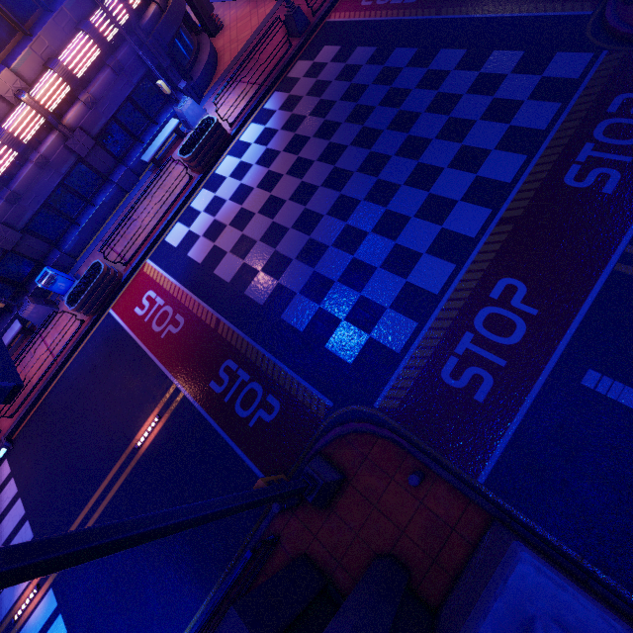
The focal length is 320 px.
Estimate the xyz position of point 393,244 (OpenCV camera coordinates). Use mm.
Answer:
(2221, -2078, 9172)

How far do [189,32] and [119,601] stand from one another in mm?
24243

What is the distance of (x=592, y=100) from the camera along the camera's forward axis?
836 centimetres

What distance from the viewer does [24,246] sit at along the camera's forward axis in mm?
14016

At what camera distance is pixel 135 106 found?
14.8 meters

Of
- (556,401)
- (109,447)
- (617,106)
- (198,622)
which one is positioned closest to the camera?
(556,401)

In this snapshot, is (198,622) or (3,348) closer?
(3,348)

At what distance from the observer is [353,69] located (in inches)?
495

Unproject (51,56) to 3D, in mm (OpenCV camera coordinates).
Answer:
(-9848, -9664, 11781)

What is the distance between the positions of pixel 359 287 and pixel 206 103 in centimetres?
1361

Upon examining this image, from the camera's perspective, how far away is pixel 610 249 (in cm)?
702

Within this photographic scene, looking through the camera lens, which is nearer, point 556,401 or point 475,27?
point 556,401

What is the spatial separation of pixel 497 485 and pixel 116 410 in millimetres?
11692

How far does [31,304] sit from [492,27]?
67.5 feet

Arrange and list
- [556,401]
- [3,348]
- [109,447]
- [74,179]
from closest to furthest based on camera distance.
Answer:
1. [3,348]
2. [556,401]
3. [109,447]
4. [74,179]

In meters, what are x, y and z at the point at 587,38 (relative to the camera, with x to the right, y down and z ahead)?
(7.75, -7.97, 9.06)

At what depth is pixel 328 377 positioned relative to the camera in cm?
852

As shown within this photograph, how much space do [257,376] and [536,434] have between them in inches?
272

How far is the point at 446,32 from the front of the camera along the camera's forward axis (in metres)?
11.3

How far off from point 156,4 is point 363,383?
18.0 metres

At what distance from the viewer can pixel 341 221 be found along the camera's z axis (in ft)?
33.4

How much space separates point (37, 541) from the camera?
2416mm

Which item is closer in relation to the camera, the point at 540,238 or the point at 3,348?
the point at 3,348
